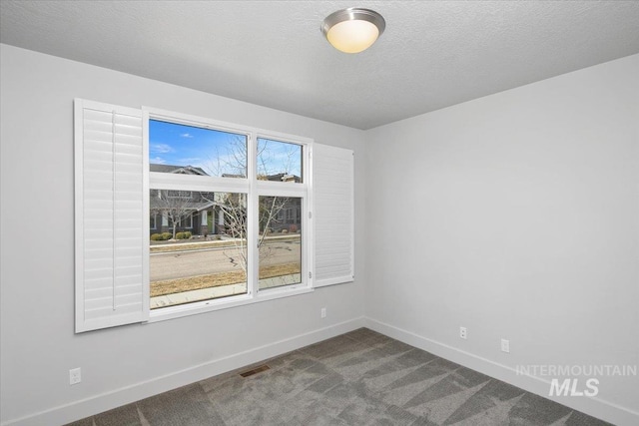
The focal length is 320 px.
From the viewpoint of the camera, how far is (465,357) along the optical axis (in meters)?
3.20

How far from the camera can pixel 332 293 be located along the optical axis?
158 inches

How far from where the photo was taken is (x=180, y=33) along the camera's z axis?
6.55 ft

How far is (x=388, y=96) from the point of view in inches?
121

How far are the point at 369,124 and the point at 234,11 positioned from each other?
2570mm

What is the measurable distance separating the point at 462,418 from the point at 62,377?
299 cm

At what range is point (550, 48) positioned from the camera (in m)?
2.16

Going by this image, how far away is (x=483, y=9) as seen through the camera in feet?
5.74

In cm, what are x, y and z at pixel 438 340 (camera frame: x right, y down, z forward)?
(131, 140, 346)

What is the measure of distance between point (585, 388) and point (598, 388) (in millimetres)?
82

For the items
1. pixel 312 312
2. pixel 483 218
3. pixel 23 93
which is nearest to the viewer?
pixel 23 93

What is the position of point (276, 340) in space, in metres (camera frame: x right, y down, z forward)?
(-0.48, 1.40, 3.46)

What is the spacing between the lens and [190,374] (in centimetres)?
286

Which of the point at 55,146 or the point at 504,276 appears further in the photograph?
the point at 504,276

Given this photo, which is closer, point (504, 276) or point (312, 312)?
point (504, 276)

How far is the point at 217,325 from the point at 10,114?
2.27 meters

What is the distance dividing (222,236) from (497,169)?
9.10ft

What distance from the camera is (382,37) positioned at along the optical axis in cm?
203

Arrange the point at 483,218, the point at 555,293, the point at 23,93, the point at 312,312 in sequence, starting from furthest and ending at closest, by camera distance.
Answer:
the point at 312,312 > the point at 483,218 > the point at 555,293 > the point at 23,93

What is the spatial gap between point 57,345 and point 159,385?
2.76 ft

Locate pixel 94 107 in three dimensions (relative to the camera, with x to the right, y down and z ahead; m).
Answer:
(-1.72, -0.81, 2.42)

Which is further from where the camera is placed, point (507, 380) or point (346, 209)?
point (346, 209)

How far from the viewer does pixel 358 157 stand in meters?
4.34
